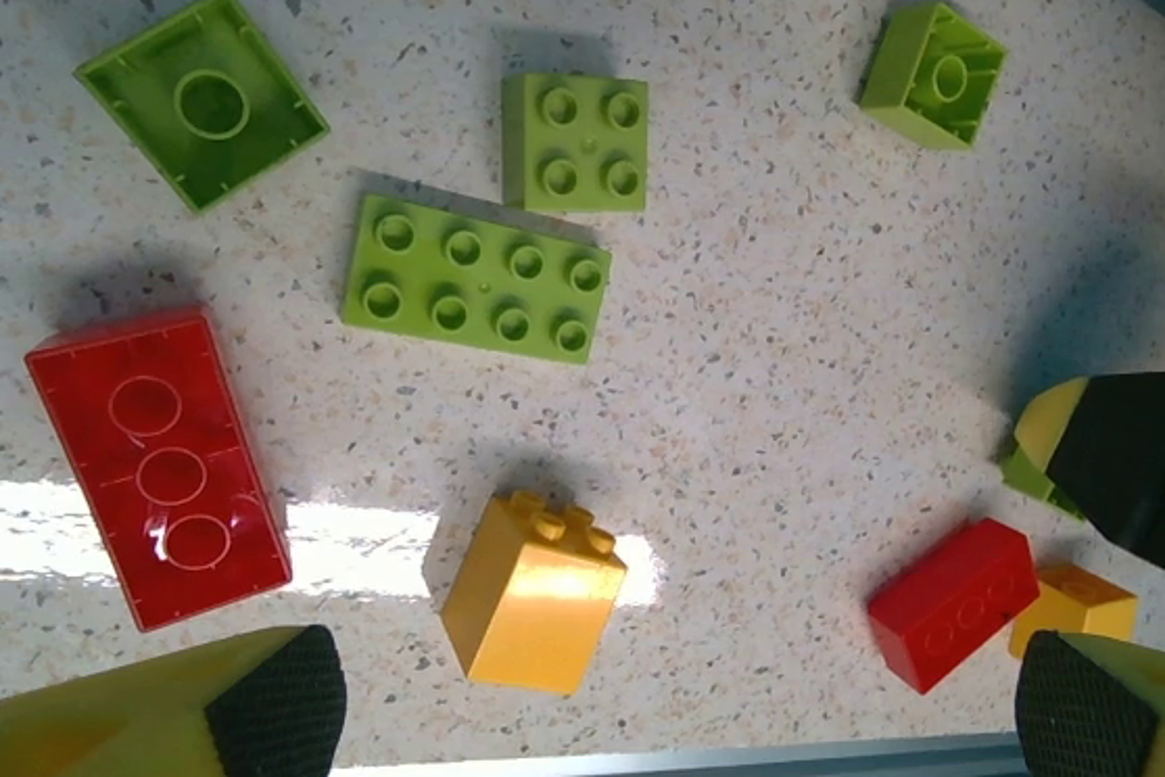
Scanning the photo from the right edge inward, does the square green brick located at (201, 92) show up later than the yellow brick located at (539, 577)? Format: JSON

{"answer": "yes"}

Turn the image a quarter turn counterclockwise. Which of the square green brick located at (201, 92) or the yellow brick located at (539, 577) would then be further right? Format: JSON

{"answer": "the yellow brick"}

If the yellow brick located at (539, 577) stays put and the square green brick located at (201, 92) is nudged sideways toward it, is the square green brick located at (201, 92) nudged left or right? Format: JSON

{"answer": "right"}

